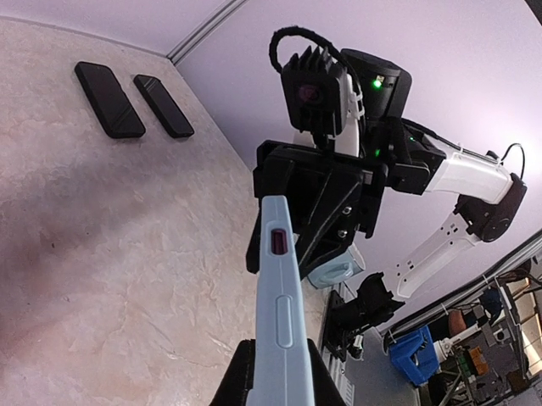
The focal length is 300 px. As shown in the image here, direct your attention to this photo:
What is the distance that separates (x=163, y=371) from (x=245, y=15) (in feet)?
2.66

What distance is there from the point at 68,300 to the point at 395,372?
85.4cm

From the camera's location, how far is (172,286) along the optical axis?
1.016 ft

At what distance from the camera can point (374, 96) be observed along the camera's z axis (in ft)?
0.81

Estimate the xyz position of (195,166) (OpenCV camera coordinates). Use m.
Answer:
(-0.130, -0.063, 0.505)

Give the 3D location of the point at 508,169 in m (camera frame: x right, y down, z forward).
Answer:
(0.622, -0.087, 0.610)

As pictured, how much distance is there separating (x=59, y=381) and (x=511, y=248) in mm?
968

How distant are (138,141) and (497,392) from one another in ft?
13.24

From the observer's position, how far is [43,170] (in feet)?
0.78

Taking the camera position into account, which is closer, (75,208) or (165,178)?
(75,208)

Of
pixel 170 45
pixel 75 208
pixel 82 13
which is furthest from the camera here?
pixel 170 45

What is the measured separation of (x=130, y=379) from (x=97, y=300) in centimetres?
7.4

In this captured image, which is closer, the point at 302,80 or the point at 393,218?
the point at 302,80

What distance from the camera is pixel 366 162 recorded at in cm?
20.7

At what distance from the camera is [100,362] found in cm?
18.9

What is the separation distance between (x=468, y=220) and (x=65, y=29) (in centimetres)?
81.5

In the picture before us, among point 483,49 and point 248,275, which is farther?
point 483,49

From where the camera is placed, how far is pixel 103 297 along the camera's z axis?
229 mm

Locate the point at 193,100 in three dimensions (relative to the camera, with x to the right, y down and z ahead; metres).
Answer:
(-0.185, -0.246, 0.676)

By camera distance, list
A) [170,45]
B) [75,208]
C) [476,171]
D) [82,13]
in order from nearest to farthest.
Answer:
[75,208] → [476,171] → [82,13] → [170,45]

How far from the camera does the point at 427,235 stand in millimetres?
709

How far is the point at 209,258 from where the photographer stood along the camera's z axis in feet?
1.29

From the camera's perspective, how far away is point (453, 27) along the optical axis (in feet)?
1.86
